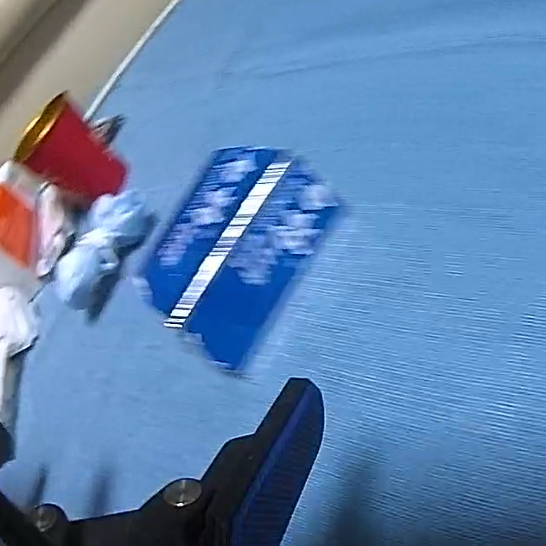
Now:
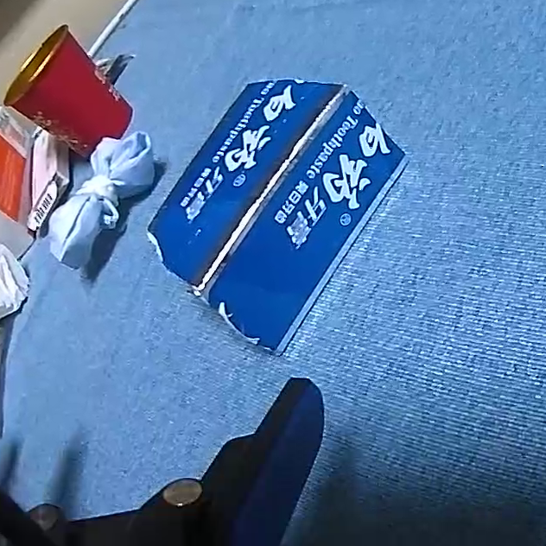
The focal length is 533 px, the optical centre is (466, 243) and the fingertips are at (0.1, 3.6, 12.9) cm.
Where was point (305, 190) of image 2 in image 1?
[260, 240]
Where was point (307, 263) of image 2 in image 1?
[261, 301]
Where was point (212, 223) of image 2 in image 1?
[183, 269]
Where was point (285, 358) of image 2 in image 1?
[250, 379]
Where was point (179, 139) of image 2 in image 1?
[167, 195]
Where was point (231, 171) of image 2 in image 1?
[200, 225]
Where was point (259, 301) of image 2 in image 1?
[226, 333]
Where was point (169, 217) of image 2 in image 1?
[154, 264]
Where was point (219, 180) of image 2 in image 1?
[188, 233]
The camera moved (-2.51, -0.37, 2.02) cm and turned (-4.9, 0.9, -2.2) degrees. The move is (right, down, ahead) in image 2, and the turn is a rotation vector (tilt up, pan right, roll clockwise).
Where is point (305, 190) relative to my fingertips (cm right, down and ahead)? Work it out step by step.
Same point in image 1: (260, 240)
Lens distortion: too large to triangulate
Depth ≈ 17.5 cm
Right of the camera ≈ -5.5 cm
Down from the camera ≈ -1.8 cm
From the fingertips = (right, down, depth) − fingertips = (-5.5, -1.8, 17.5) − (0.1, 3.6, 12.9) = (-5.6, -5.4, 4.6) cm
Between the fingers? no
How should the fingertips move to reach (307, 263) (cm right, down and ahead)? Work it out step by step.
Same point in image 1: (261, 301)
Lens distortion: too large to triangulate
Depth ≈ 18.1 cm
Right of the camera ≈ -5.6 cm
Down from the camera ≈ 0.7 cm
From the fingertips = (right, down, depth) − fingertips = (-5.6, 0.7, 18.1) − (0.1, 3.6, 12.9) = (-5.7, -2.9, 5.2) cm
Between the fingers? no
